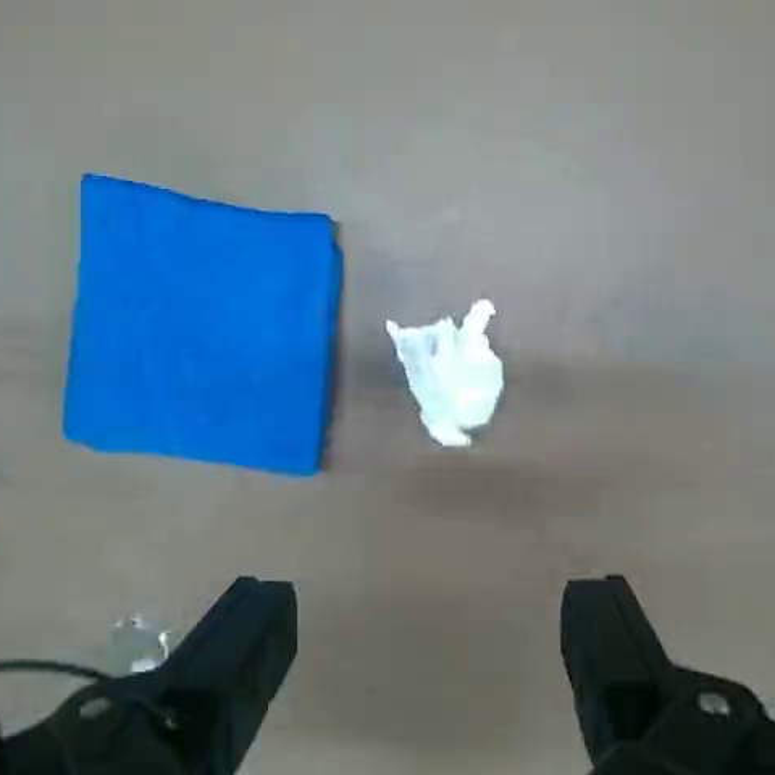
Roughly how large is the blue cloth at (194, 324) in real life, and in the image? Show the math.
True size ~ 17.3 cm
Opposite edges: (75, 310), (332, 341)
Size in the image = sqrt((332 - 75)**2 + (341 - 310)**2) = 259 px
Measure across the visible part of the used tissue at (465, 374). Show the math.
True size ~ 6.5 cm
Opposite edges: (411, 387), (501, 367)
Size in the image = sqrt((501 - 411)**2 + (387 - 367)**2) = 92 px
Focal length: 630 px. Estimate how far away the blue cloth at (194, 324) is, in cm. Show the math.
Distance from the camera = focal length * true size / size in the image = 630 * 17.3 / 259 = 42.1 cm
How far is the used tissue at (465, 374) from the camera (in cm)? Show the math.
Distance from the camera = focal length * true size / size in the image = 630 * 6.5 / 92 = 44.5 cm
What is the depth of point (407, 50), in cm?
43.3
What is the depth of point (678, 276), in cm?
45.8
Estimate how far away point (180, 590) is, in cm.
49.4
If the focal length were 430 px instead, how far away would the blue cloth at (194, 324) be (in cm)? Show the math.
Distance from the camera = focal length * true size / size in the image = 430 * 17.3 / 259 = 28.7 cm
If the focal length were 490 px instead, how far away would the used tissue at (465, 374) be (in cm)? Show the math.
Distance from the camera = focal length * true size / size in the image = 490 * 6.5 / 92 = 34.6 cm
